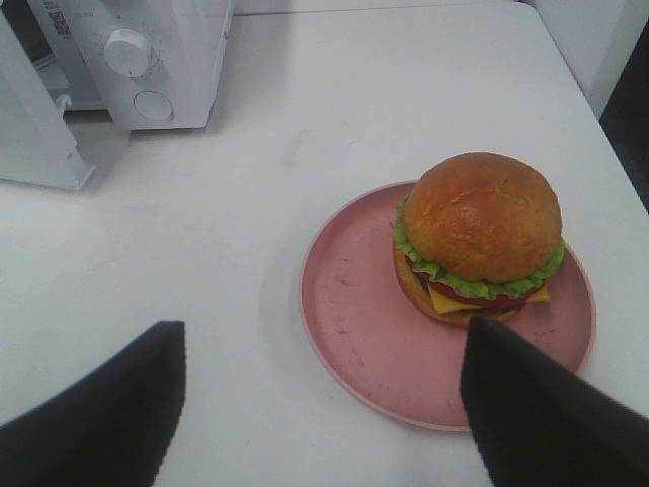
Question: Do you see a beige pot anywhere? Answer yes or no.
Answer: No

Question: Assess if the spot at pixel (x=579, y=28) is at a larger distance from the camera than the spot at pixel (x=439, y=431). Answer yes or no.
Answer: Yes

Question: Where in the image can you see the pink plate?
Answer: (x=355, y=336)

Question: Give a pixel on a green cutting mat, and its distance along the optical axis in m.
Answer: I don't see the green cutting mat anywhere in the frame.

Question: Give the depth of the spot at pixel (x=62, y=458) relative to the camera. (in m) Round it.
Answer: Approximately 0.07 meters

